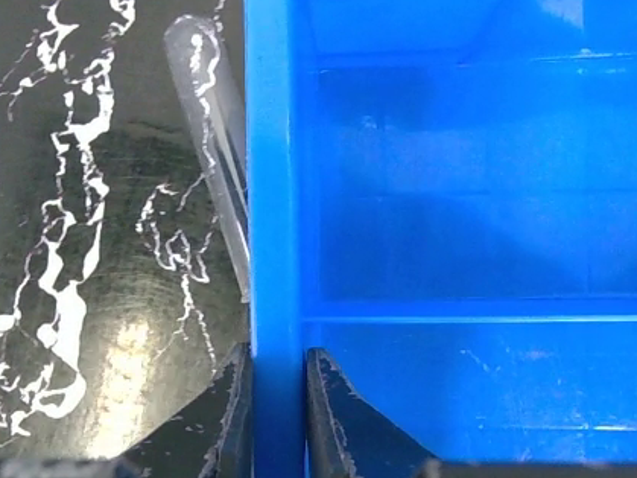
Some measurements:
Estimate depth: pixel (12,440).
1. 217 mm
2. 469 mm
1
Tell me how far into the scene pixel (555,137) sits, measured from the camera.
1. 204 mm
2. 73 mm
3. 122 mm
1
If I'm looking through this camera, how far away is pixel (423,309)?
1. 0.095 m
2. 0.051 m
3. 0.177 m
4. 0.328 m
3
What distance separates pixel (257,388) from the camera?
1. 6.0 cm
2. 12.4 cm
2
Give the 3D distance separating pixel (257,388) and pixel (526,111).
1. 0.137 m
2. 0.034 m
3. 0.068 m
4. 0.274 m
1
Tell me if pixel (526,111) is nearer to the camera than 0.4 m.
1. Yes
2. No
1
